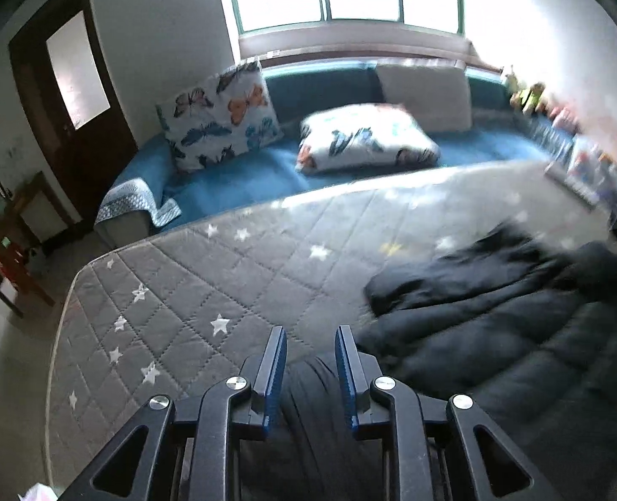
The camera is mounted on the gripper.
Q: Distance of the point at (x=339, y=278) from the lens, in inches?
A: 11.3 in
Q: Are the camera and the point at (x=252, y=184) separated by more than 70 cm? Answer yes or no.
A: yes
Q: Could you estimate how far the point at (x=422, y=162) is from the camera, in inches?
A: 41.7 in
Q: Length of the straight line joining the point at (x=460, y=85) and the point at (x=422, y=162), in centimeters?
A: 91.5 cm
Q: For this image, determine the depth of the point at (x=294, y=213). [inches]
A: 14.7 in
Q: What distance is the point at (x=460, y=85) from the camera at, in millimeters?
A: 1272 mm
